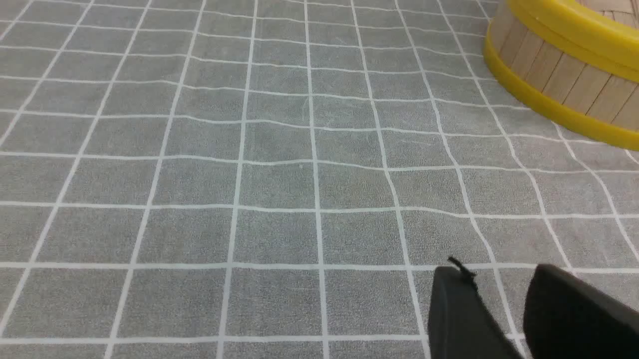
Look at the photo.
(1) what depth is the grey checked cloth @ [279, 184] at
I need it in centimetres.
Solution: 27.8cm
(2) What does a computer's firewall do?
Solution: It blocks unwanted network traffic.
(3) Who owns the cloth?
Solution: I can't tell from the photo who owns it.
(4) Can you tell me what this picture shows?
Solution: A grey cloth with a white grid pattern covers a surface, with part of a round, yellow-rimmed object at the top right and dark gripper fingers at the bottom right.
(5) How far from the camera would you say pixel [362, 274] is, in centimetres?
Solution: 24.1cm
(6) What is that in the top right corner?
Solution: It's part of a round object with a yellow rim and a light brown, slatted-looking inside, possibly a basket.
